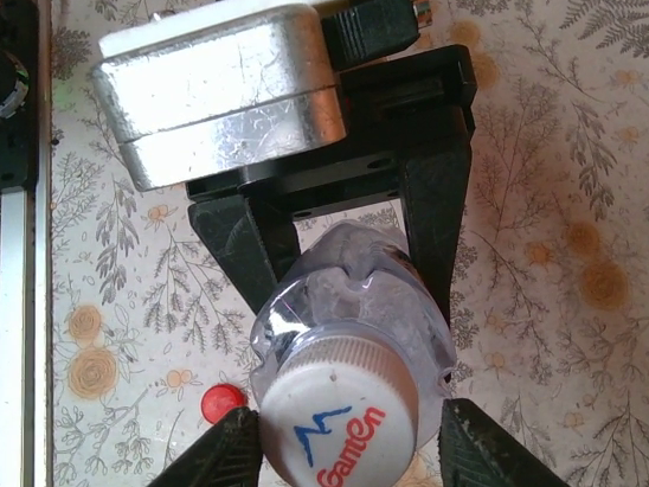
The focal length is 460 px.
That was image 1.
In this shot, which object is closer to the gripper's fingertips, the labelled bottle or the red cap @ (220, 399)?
The labelled bottle.

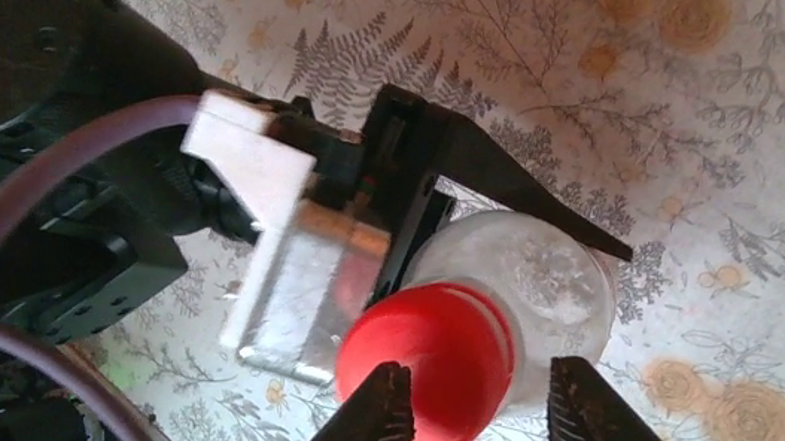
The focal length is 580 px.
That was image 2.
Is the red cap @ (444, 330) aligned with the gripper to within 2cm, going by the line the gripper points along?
Yes.

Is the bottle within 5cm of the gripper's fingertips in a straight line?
Yes.

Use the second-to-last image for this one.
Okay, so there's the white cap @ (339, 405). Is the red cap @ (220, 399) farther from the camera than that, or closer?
Farther.

